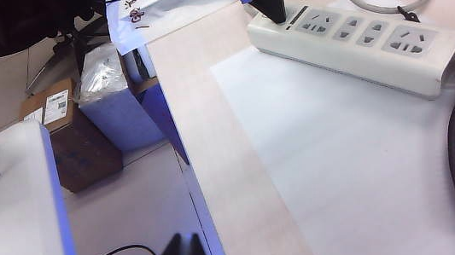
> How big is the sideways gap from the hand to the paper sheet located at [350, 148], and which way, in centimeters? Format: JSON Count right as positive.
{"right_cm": 11.0}
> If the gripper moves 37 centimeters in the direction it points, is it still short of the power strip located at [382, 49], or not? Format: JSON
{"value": false}
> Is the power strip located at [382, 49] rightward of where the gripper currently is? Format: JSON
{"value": true}
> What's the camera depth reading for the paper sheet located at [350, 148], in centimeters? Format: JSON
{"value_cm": 31.8}
